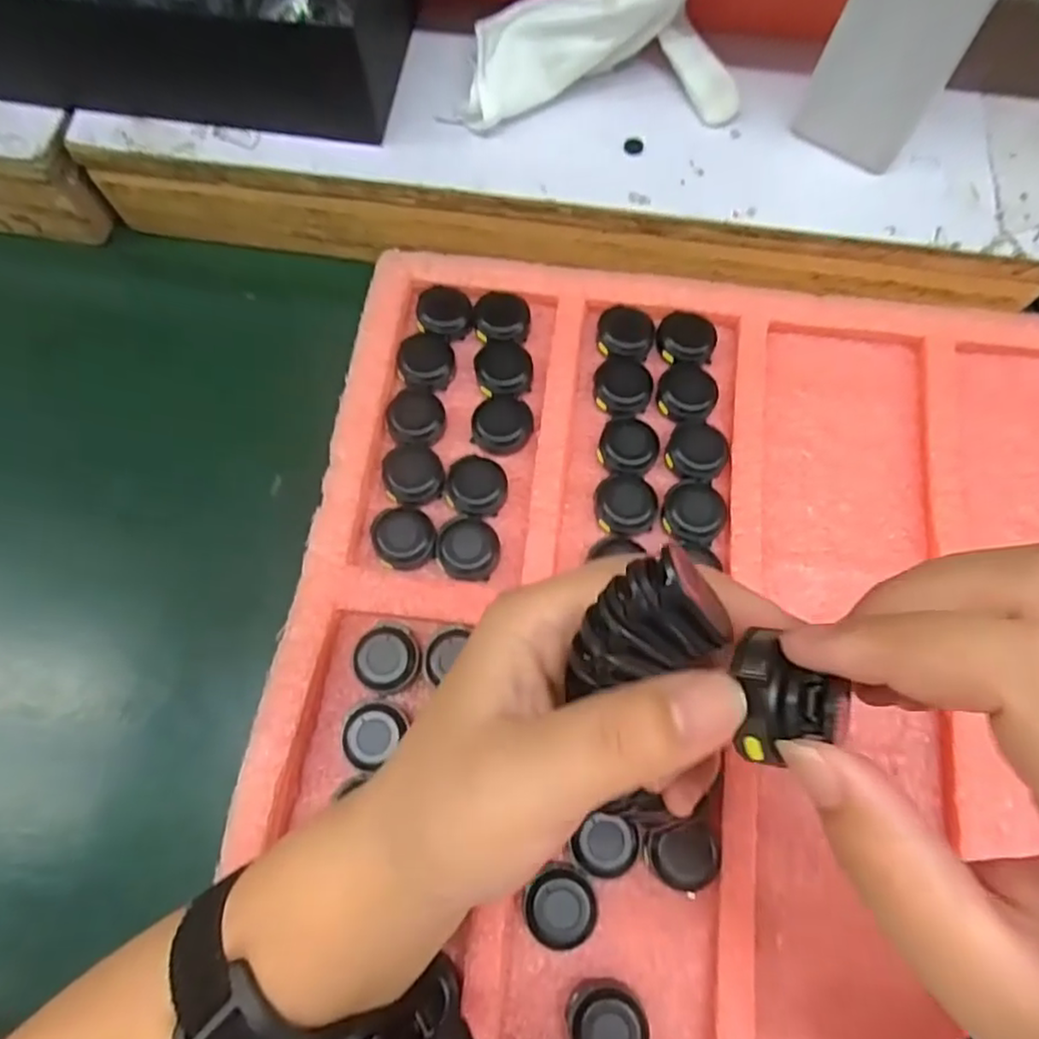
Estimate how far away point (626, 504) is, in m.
0.32
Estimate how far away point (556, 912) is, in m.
0.26
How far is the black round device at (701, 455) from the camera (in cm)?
33.2
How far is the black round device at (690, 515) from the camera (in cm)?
32.3
